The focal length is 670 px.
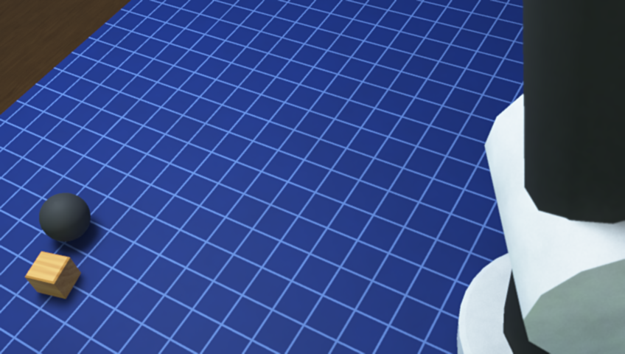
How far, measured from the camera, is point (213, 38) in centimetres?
76.4

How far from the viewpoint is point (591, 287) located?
30.3cm

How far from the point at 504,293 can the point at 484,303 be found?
0.055ft

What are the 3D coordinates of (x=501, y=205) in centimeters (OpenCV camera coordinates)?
(10.3, 1.5, 36.6)

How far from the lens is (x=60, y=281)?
1.796 ft

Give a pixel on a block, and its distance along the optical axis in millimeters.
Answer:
[53,274], 545 millimeters

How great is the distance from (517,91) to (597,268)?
390 millimetres

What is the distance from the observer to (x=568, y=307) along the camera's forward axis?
1.040ft

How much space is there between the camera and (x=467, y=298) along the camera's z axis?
47.9cm

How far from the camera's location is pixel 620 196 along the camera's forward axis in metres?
0.281

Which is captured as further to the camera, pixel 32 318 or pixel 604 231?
pixel 32 318

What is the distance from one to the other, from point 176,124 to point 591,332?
0.462 m

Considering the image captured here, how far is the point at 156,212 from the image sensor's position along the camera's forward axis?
60.9cm

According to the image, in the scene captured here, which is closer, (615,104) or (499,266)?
(615,104)

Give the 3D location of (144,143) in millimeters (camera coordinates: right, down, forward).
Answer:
(-168, -33, 668)

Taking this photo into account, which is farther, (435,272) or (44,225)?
(44,225)

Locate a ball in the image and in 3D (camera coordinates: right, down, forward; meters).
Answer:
[64,217], at (-0.211, 0.034, 0.570)

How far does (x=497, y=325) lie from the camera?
0.462 metres

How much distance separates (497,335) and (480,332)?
11mm
